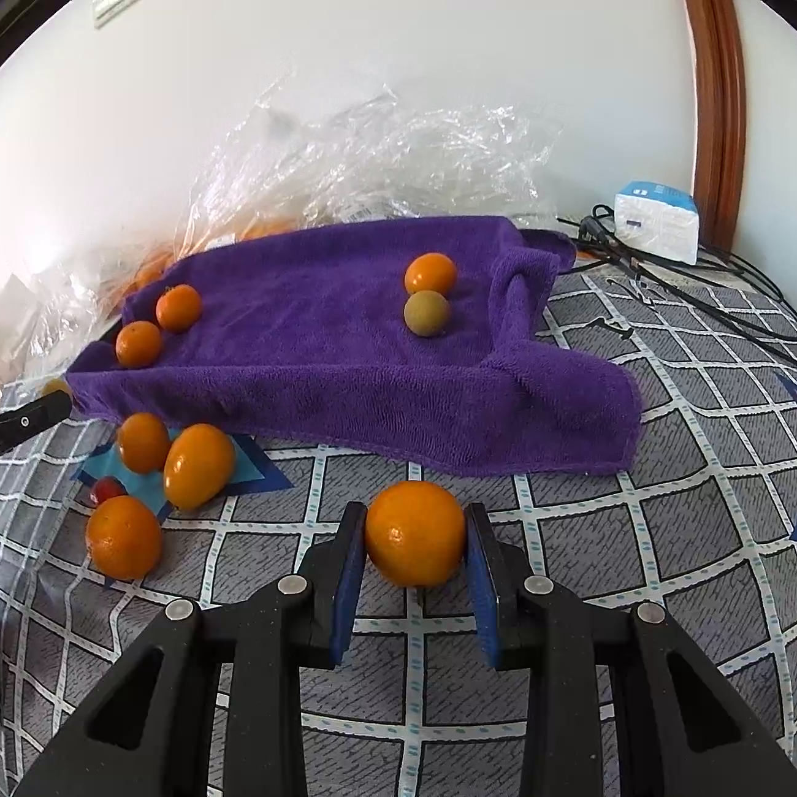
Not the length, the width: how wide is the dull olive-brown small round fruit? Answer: 2.6 cm.
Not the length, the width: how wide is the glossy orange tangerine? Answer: 2.8 cm.
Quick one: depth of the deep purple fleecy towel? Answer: 21.7 cm.
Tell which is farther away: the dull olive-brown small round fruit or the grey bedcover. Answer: The dull olive-brown small round fruit.
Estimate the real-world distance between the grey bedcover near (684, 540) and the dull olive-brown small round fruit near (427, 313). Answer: 16.7 cm.
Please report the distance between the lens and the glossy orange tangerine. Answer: 9.7 cm.
